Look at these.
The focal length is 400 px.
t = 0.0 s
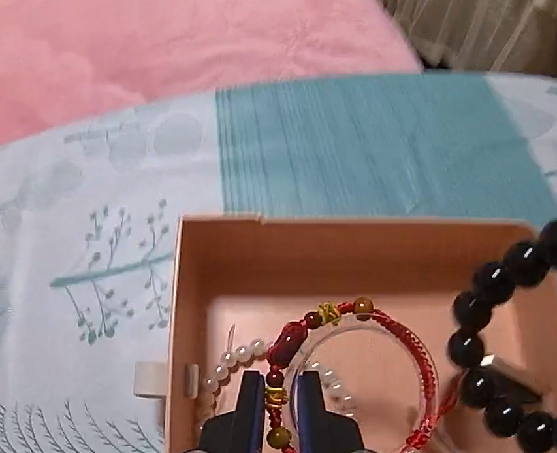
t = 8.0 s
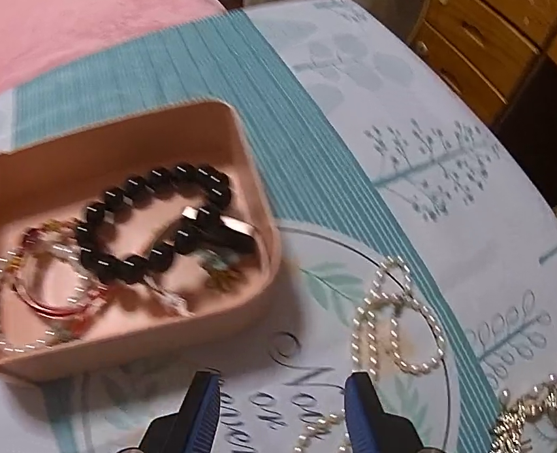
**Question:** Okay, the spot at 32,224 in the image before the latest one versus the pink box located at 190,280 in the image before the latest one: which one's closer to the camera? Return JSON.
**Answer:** {"estimate": "pink box located at 190,280 in the image before the latest one"}

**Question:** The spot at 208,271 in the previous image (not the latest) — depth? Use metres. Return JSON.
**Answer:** {"estimate_m": 0.209}

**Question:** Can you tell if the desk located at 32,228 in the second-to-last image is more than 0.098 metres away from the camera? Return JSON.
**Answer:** {"estimate": true}

